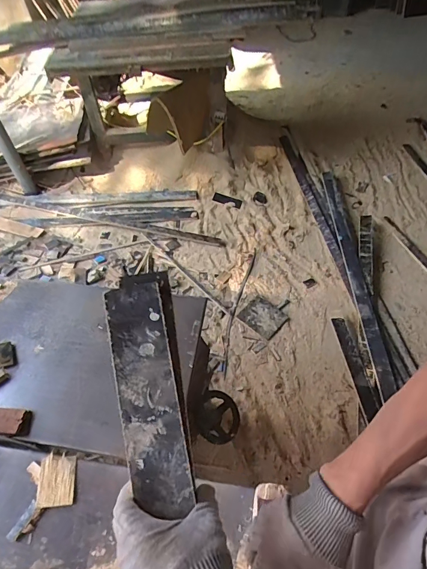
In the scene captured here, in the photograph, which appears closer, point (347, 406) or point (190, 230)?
point (347, 406)

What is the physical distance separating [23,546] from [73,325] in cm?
42.8

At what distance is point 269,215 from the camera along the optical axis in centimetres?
232.5

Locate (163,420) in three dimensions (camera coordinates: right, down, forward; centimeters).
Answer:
(-5.3, 14.4, 38.5)

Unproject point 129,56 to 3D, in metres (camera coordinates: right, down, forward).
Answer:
(-0.358, -0.974, 1.553)

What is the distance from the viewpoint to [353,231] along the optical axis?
2105 mm

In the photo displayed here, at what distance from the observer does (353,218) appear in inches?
88.83

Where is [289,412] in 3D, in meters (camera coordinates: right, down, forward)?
(0.311, 0.522, 1.487)

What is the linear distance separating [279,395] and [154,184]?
1520mm

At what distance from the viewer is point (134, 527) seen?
0.337 metres

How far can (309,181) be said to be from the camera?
256.5cm

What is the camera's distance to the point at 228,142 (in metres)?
2.347

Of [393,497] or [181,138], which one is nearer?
[393,497]

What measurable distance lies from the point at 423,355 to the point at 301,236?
93.0 cm

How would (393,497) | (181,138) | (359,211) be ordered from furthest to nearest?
(359,211)
(181,138)
(393,497)

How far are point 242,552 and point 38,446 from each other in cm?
42.0

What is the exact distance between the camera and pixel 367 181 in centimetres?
262.6

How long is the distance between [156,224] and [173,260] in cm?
28.0

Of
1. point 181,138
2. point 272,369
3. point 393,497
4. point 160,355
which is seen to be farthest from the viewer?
point 181,138

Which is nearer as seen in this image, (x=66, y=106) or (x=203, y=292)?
(x=203, y=292)

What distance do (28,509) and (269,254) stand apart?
1696 millimetres

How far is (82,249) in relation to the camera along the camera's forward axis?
199.2 cm

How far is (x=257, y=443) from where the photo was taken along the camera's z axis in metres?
1.375
